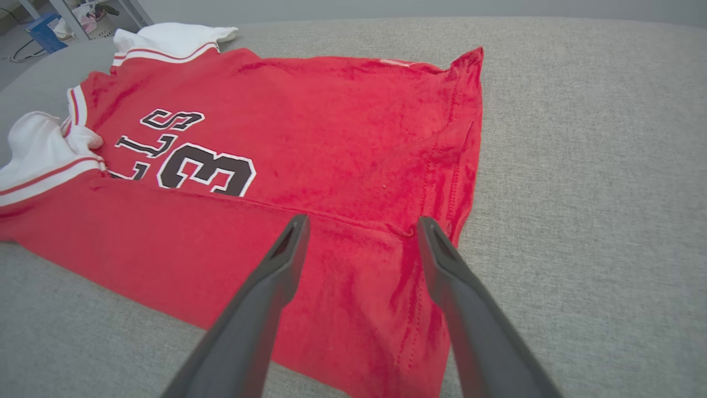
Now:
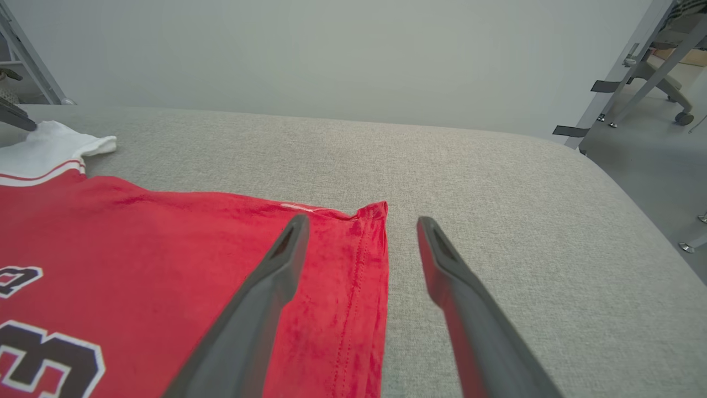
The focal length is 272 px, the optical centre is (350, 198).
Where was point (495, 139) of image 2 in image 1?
[636, 30]
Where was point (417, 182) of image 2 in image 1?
[521, 90]
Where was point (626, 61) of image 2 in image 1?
out of view
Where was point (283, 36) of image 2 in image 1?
out of view
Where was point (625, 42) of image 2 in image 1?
out of view
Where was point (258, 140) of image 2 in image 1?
[331, 48]
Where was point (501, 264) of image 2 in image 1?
[625, 194]
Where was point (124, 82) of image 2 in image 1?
[197, 1]
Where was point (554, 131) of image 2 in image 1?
out of view
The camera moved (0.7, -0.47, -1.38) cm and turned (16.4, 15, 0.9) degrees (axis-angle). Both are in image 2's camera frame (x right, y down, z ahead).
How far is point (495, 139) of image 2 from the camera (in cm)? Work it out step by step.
Match in image 1: (636, 30)
Lens distortion: too large to triangulate
Estimated depth ≈ 36.1 cm
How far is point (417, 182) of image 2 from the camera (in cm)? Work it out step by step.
Match in image 1: (521, 90)
Lens distortion: small
With the camera's turn undone = (521, 90) rotated by (-16.4, -15, -0.9) degrees = (426, 178)
Shift in x = 426 - 417 = 9 px, too small to triangulate
Estimated depth ≈ 26.9 cm
